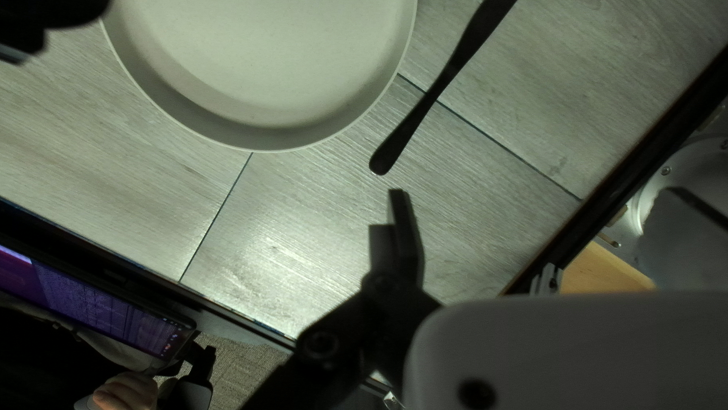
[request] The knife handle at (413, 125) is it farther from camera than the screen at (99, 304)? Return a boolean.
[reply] False
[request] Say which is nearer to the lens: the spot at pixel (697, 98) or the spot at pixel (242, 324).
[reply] The spot at pixel (697, 98).
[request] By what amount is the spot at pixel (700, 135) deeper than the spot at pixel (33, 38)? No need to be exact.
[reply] 8 inches.
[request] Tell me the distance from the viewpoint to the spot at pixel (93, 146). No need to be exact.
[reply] 15 inches.
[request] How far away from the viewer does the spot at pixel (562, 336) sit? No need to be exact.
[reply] 3 inches.
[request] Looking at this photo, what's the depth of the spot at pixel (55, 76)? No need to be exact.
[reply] 14 inches.
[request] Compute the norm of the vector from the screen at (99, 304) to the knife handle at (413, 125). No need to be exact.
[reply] 15 inches.
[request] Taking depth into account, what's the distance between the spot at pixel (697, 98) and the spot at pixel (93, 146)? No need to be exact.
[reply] 22 inches.
